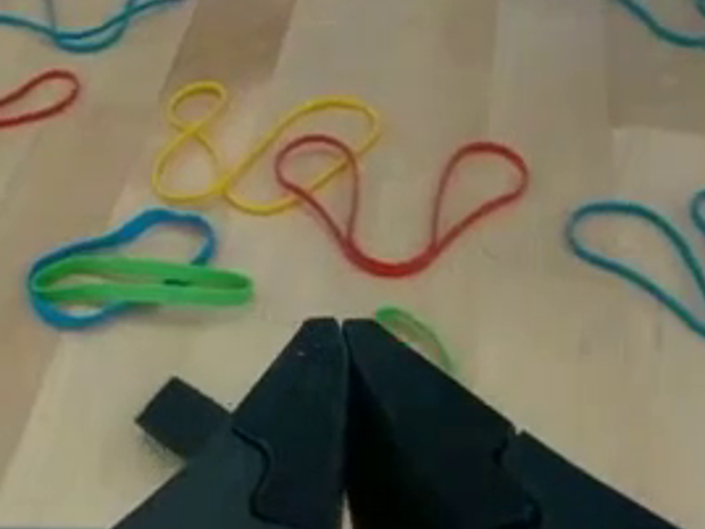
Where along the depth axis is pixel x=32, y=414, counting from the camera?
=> ~271 mm
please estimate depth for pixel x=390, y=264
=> ~310 mm
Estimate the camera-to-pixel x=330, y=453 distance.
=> ~71 mm
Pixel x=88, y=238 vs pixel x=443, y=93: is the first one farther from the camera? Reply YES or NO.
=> NO
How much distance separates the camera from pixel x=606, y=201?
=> ~329 mm
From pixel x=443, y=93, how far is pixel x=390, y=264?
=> ~94 mm
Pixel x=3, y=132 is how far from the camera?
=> ~351 mm
